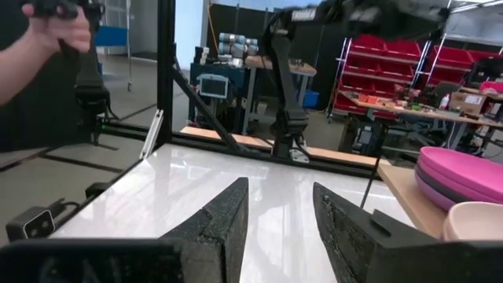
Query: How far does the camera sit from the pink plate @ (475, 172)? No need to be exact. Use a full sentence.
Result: In camera coordinates, the pink plate @ (475, 172) has a depth of 324 mm.
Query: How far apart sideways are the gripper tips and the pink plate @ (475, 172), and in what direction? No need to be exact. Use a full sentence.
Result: Lining my fingers up with the pink plate @ (475, 172) takes a sideways move of 277 mm right.
